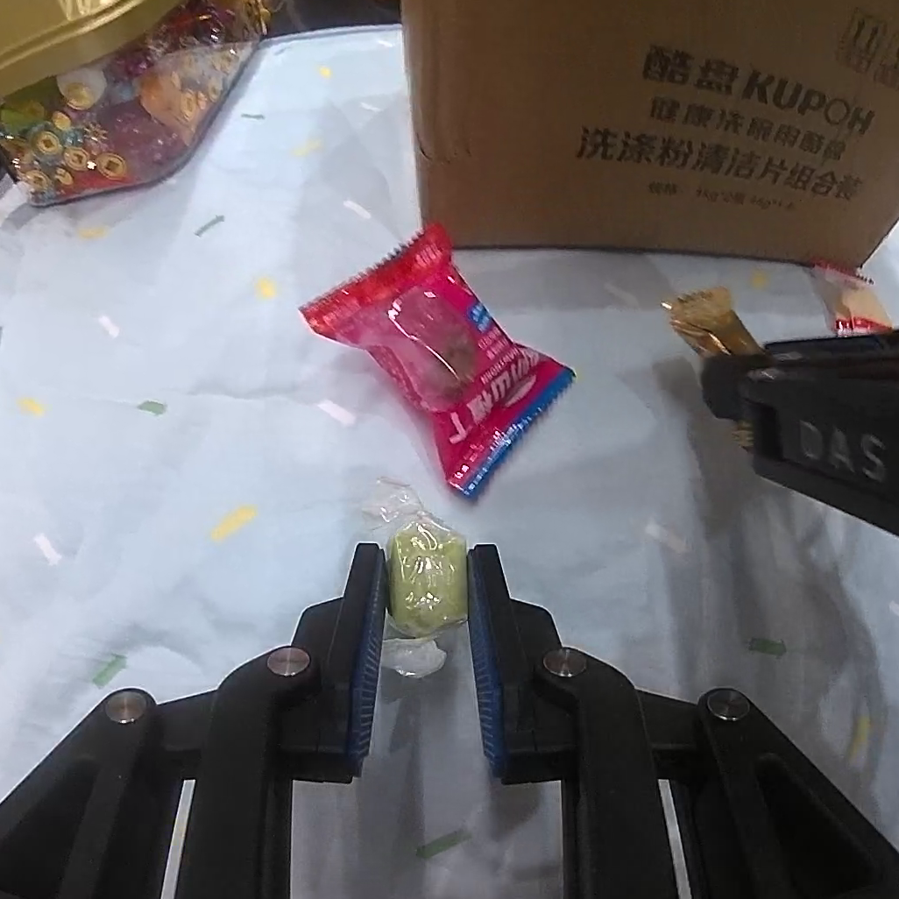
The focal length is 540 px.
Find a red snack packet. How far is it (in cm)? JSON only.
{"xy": [409, 309], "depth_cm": 15.4}
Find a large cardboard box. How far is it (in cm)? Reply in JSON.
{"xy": [638, 60], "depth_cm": 12.4}
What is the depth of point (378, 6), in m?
0.351
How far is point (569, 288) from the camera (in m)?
0.196
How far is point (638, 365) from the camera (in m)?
0.180
